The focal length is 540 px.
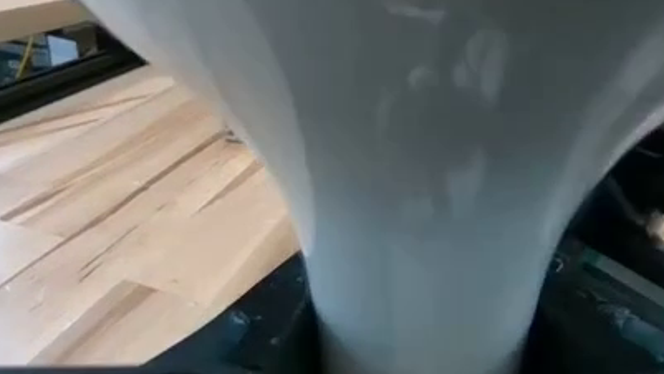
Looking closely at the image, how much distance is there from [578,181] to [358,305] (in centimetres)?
3.1

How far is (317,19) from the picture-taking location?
49 mm

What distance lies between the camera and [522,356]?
81mm

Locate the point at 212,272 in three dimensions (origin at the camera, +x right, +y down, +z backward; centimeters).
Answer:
(-5.0, 3.5, -22.6)

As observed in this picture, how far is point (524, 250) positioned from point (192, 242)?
7.84 inches

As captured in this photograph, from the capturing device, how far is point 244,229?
25.2cm

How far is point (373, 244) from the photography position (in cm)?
6.4

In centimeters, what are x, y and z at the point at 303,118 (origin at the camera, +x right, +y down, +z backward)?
(-0.3, -0.7, -5.8)

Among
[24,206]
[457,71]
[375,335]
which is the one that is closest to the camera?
[457,71]

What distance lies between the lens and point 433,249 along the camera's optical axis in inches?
2.47

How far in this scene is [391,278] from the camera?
6.6 centimetres

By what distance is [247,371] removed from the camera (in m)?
0.060

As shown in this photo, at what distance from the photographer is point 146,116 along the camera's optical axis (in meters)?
0.360

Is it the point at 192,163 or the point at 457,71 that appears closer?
the point at 457,71

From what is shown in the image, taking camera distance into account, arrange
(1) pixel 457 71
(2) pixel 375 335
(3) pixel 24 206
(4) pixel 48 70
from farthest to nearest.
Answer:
(4) pixel 48 70
(3) pixel 24 206
(2) pixel 375 335
(1) pixel 457 71

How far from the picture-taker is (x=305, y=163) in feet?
0.205

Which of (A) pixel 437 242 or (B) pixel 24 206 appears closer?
(A) pixel 437 242

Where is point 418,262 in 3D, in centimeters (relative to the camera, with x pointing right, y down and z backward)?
(1.0, 0.9, -6.4)

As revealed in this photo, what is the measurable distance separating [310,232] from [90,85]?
392 mm

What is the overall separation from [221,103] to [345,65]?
1.8cm

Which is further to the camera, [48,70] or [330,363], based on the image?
[48,70]

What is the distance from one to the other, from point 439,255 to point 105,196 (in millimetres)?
248

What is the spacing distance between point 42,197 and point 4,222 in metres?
0.023
